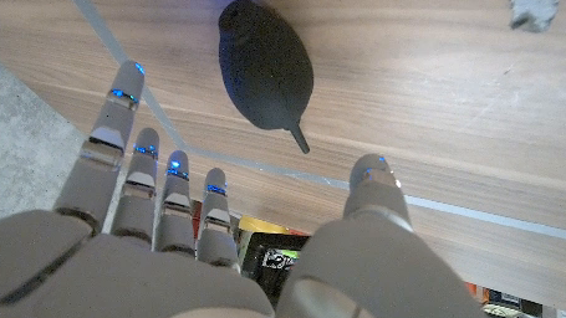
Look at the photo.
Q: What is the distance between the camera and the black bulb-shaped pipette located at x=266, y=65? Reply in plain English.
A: About 0.153m from the camera.
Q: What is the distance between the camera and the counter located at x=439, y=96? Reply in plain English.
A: About 0.199m from the camera.
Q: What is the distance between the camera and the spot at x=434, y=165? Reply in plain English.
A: About 0.262m from the camera.
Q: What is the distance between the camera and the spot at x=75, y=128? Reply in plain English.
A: About 0.425m from the camera.
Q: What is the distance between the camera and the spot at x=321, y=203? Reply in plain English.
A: About 0.402m from the camera.
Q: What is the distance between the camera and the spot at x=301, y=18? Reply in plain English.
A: About 0.173m from the camera.
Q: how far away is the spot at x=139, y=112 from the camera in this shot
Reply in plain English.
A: I'd estimate 0.317m.
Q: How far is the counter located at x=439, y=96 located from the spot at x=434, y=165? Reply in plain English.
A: Estimated: 0.082m.
